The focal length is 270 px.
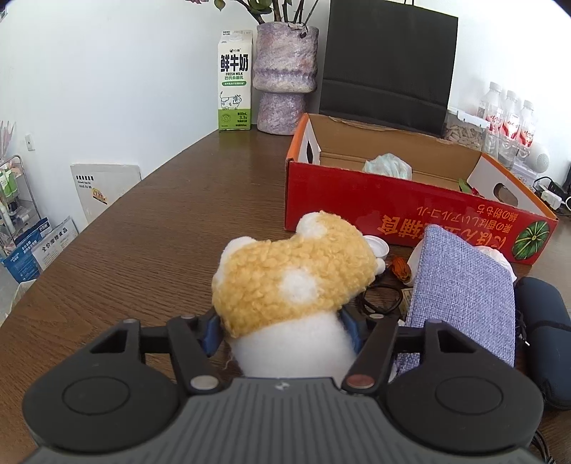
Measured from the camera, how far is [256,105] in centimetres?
54.4

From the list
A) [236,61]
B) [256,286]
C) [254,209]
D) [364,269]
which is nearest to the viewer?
[256,286]

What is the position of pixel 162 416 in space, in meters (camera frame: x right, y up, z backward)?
(-0.026, -0.038, -0.044)

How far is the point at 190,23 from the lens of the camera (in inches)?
19.11

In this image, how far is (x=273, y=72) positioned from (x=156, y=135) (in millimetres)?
451

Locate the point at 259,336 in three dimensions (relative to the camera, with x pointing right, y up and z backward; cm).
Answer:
(-1.0, -4.1, -10.8)

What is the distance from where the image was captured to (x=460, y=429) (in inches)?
1.41

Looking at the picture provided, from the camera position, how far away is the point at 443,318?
0.449ft

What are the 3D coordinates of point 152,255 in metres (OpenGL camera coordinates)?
(-0.117, -0.015, -0.219)

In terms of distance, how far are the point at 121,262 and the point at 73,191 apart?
109.5 centimetres

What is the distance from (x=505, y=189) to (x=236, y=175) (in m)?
0.41

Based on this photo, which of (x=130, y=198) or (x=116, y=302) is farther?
(x=130, y=198)

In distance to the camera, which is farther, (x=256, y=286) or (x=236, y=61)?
(x=236, y=61)

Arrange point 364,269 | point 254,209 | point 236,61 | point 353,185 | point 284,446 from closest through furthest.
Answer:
point 284,446
point 364,269
point 353,185
point 254,209
point 236,61

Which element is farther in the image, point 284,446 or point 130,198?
point 130,198

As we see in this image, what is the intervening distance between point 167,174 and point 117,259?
0.602 ft

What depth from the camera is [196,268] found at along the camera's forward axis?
0.21 meters

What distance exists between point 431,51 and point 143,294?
1.894 feet

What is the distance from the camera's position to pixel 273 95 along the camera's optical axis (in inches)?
18.98

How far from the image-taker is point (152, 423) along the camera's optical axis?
41 mm

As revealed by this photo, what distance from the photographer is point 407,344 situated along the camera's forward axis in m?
0.09

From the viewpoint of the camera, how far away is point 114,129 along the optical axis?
0.71 m

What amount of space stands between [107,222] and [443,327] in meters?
0.32
